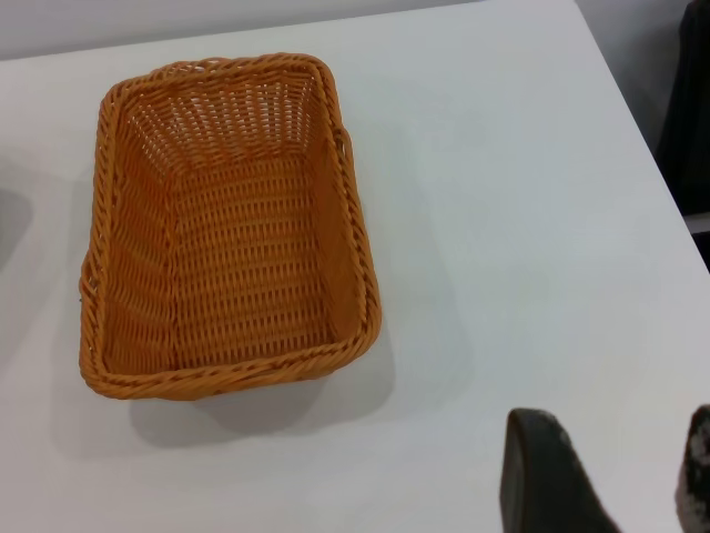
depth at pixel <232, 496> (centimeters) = 46
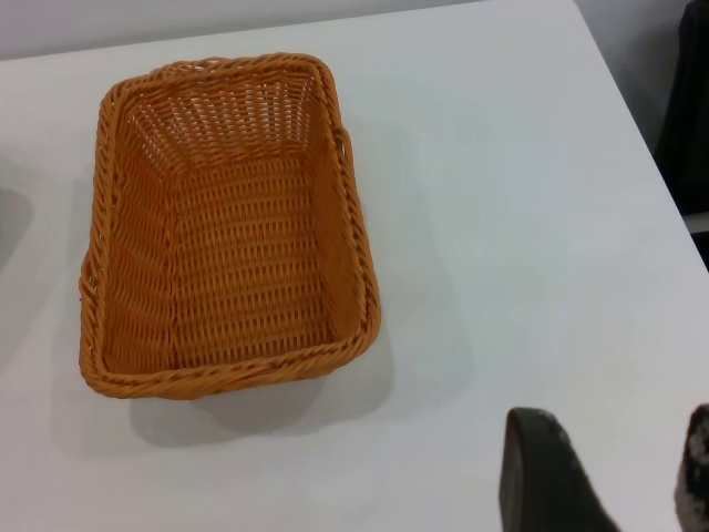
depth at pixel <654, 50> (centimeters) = 84
